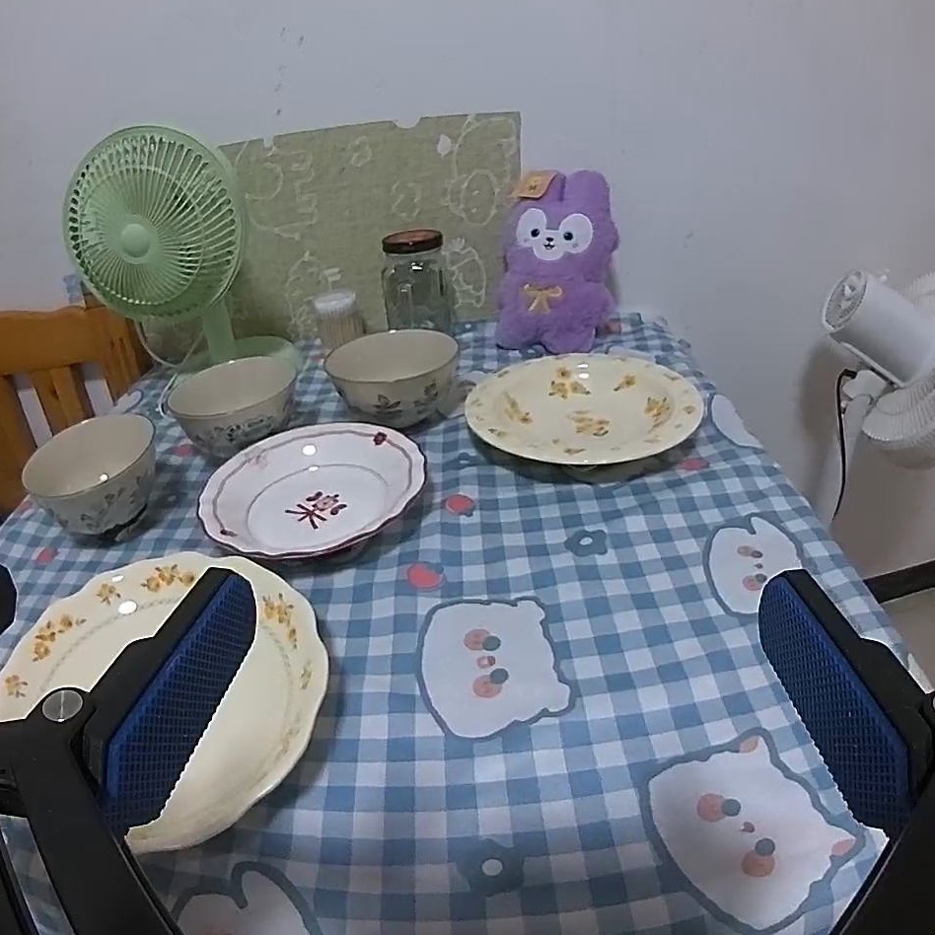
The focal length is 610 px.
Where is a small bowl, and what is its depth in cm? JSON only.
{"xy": [107, 482], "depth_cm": 37.0}
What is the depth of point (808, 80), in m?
0.685
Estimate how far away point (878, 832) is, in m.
0.187
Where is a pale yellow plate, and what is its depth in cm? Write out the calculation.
Position in the image: (579, 411)
Edge pixels: (467, 409), (702, 409)
Apparent size = 702 − 467 = 235 px
Actual size ≈ 20.2 cm
Depth = focal length × actual size / apparent size = 610 × 20.2 / 235 = 52.4 cm
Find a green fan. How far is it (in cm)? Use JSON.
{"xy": [152, 215], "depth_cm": 49.8}
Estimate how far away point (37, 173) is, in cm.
65.1
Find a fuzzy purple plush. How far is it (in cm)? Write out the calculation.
Position in the image: (562, 238)
Edge pixels: (505, 255), (607, 265)
Apparent size = √((607 − 505)² + (265 − 255)²) = 102 px
Actual size ≈ 12.0 cm
Depth = focal length × actual size / apparent size = 610 × 12.0 / 102 = 71.8 cm
